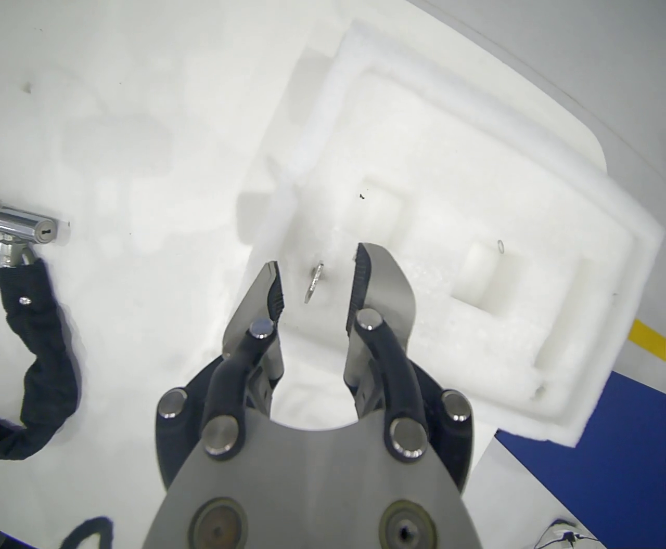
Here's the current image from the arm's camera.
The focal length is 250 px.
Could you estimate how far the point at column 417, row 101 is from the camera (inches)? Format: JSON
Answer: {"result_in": 5.6}
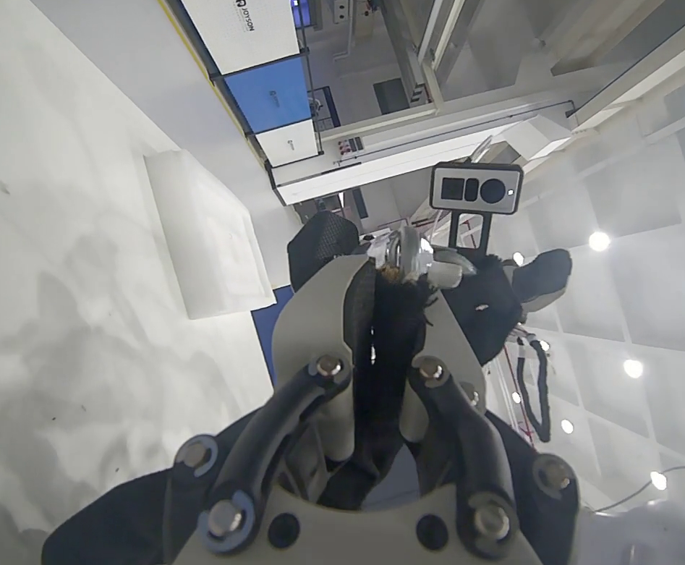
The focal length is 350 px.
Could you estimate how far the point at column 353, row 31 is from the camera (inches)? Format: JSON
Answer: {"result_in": 240.6}
